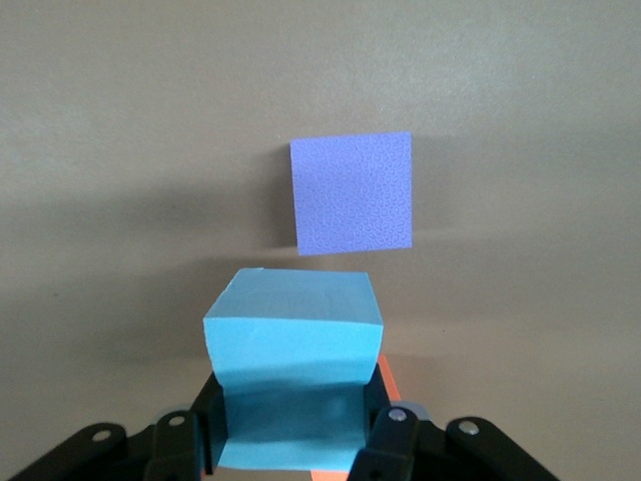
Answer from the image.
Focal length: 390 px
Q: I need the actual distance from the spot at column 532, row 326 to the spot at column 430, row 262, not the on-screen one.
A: roughly 9.8 centimetres
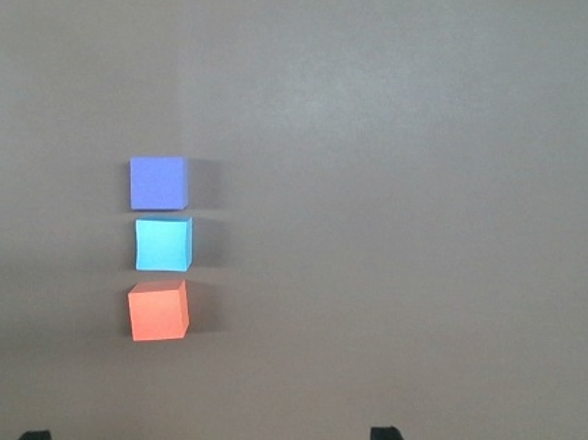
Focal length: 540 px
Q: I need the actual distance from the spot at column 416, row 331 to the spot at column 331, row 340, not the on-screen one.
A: roughly 11.4 centimetres
